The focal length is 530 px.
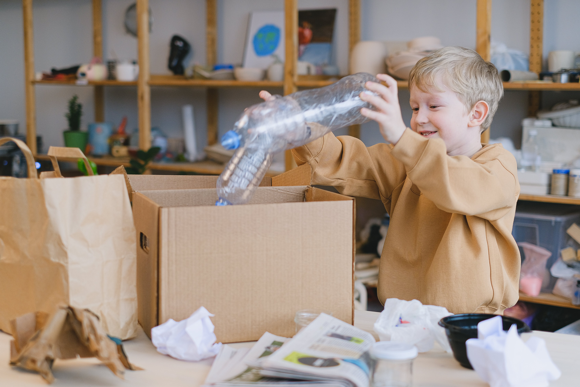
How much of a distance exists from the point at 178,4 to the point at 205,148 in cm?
95

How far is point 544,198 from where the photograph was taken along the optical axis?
205 cm

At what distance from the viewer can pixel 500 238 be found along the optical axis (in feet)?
3.43

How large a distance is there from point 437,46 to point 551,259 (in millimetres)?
986

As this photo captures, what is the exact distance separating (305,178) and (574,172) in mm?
1452

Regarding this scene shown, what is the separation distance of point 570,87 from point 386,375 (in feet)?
5.80

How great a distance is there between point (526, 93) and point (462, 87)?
1574 mm

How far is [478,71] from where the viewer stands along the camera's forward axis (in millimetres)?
1090

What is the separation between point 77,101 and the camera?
11.7 ft

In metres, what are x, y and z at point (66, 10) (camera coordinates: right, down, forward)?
(-1.48, -1.21, 3.53)

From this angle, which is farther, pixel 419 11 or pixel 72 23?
pixel 72 23

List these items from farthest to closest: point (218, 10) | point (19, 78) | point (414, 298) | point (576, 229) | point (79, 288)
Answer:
point (19, 78) → point (218, 10) → point (576, 229) → point (414, 298) → point (79, 288)

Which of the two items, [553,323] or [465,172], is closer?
[465,172]

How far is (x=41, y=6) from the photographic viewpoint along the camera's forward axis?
359 cm

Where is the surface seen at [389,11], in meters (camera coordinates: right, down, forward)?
(0.51, -0.93, 2.70)

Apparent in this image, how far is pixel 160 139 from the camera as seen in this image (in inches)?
120

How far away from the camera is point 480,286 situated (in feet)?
3.31

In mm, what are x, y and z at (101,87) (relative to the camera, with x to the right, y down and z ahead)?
(-1231, -690, 3477)

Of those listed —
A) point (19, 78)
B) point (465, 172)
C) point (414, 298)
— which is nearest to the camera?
point (465, 172)

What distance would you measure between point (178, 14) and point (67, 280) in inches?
110

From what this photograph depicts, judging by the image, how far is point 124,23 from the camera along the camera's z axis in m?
3.38

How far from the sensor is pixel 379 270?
1.16m
